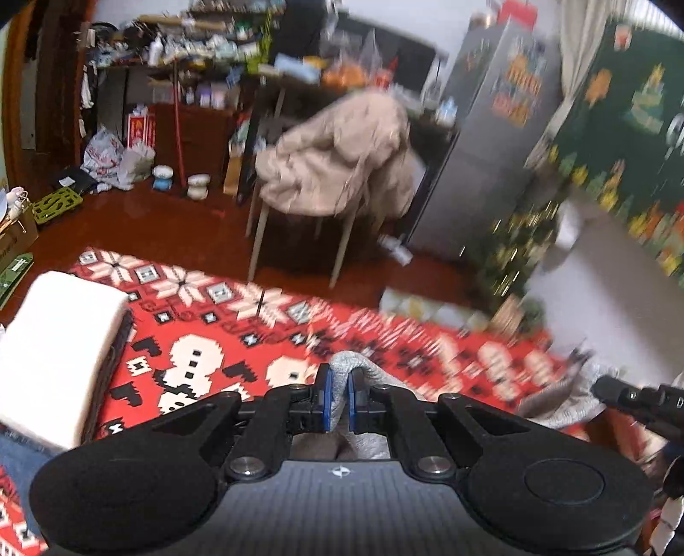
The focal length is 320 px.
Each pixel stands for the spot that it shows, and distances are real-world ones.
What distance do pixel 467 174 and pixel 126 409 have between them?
164.2cm

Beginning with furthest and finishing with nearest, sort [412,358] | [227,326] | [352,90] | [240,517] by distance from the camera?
[352,90]
[412,358]
[227,326]
[240,517]

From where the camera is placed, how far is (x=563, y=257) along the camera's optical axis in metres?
1.247

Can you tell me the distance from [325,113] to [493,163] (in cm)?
91.0

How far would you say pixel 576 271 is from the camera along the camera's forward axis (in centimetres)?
115.2

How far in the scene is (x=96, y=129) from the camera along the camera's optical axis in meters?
1.436

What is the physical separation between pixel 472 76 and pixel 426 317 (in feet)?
4.107

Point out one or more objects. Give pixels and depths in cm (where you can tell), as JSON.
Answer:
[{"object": "grey garment", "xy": [357, 364]}, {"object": "red patterned blanket", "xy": [222, 342], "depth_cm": 40.4}]

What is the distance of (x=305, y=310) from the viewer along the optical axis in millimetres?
495

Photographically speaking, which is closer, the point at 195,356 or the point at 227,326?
the point at 195,356

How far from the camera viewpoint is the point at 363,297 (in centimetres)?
134.8

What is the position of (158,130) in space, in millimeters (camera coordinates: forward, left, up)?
(1418, 1049, 966)

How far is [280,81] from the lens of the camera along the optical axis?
1.205 m

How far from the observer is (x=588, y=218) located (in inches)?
41.49

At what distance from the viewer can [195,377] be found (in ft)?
1.158

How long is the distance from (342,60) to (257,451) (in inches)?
64.58

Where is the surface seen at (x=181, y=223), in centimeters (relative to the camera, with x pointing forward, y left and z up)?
(139.6, 78.7, 37.2)

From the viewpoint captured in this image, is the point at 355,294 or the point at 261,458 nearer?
the point at 261,458
